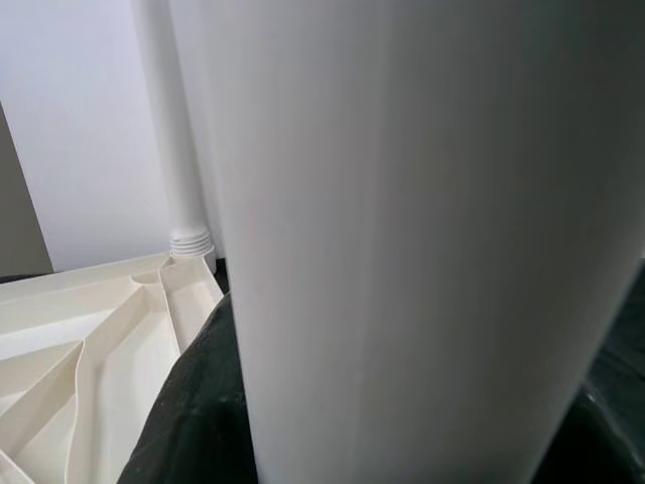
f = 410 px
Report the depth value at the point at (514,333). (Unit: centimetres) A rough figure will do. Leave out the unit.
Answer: 5
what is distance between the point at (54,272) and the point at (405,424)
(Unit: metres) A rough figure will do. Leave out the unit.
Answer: 0.58
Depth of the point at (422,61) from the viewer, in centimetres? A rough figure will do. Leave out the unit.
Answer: 4
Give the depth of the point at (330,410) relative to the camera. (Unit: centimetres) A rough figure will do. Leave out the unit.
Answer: 6
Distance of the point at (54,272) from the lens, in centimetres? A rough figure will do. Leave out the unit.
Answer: 52
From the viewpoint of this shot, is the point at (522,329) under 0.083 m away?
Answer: Yes.
